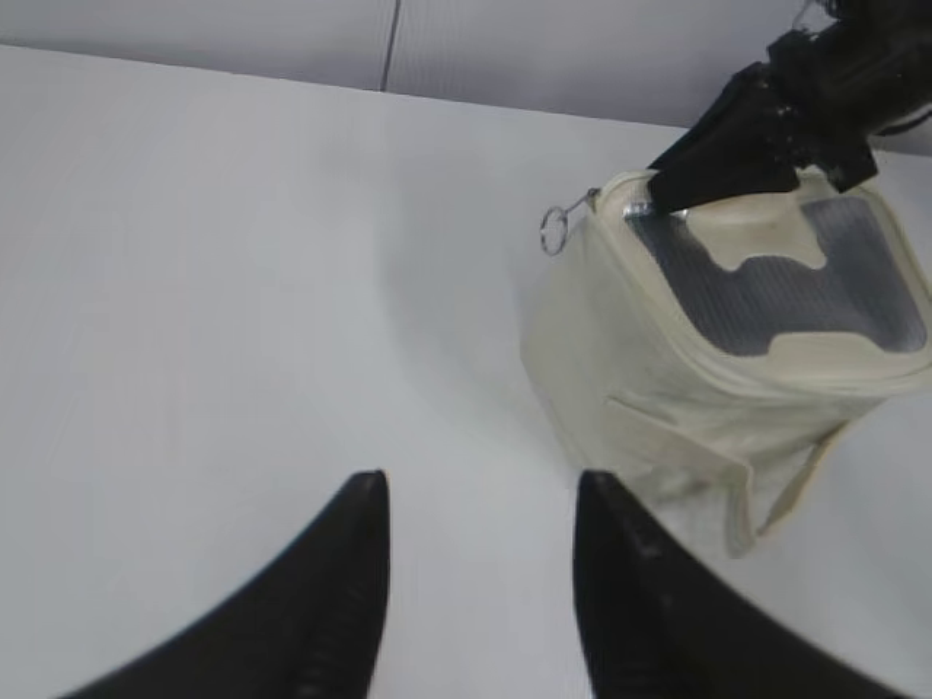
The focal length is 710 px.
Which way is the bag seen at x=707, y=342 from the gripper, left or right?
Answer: Hmm, right.
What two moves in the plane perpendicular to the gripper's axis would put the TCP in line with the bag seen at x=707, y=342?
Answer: It's 10.3 cm right and 4.6 cm down in the gripper's frame.
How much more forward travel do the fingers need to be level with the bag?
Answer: 19.6 cm ahead.
